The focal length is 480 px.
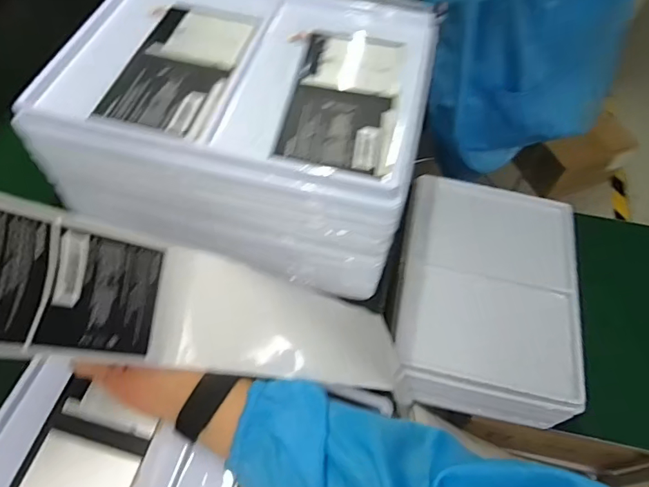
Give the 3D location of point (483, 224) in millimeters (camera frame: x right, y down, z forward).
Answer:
(254, -30, 762)

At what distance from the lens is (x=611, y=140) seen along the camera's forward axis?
1.32 metres

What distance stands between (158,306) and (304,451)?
0.15 m

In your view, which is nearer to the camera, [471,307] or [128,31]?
[128,31]

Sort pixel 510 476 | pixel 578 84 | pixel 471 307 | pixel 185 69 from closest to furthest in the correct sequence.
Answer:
pixel 510 476 → pixel 185 69 → pixel 471 307 → pixel 578 84

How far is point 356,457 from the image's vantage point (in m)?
0.34

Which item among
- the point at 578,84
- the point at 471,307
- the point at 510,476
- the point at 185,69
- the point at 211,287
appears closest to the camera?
the point at 510,476

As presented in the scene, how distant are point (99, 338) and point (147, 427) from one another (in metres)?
0.14

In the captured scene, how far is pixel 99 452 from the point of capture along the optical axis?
0.40m

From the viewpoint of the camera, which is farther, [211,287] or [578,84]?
[578,84]

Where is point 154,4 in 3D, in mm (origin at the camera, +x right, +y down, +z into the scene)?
(-168, -236, 471)

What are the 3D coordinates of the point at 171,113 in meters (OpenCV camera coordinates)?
(-0.128, -0.109, 0.397)

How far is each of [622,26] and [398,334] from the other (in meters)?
0.70

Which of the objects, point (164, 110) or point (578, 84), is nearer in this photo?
point (164, 110)

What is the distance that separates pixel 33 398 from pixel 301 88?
0.35 meters

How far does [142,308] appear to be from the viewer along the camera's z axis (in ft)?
1.11

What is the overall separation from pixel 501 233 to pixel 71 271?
63.5cm

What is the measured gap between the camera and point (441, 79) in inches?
34.76

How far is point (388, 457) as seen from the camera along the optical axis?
0.33 meters

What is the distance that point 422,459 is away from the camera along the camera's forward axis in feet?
1.14

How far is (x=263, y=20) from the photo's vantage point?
468 millimetres

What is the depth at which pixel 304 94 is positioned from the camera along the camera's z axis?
42.1cm

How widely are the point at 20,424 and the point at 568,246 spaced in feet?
2.32
